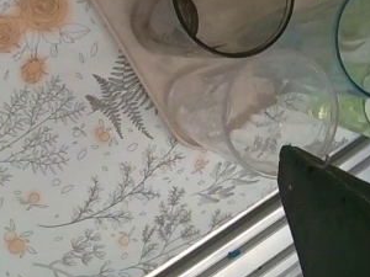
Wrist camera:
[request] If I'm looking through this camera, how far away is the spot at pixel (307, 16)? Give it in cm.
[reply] approx. 35.8 centimetres
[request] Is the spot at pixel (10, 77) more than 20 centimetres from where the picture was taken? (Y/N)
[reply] Y
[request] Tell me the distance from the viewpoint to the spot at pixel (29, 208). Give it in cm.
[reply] approx. 40.2 centimetres
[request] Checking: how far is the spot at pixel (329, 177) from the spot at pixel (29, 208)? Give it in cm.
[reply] approx. 33.2 centimetres
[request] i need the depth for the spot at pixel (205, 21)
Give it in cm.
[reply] approx. 42.0 centimetres
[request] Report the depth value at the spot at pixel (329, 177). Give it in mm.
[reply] approx. 118 millimetres
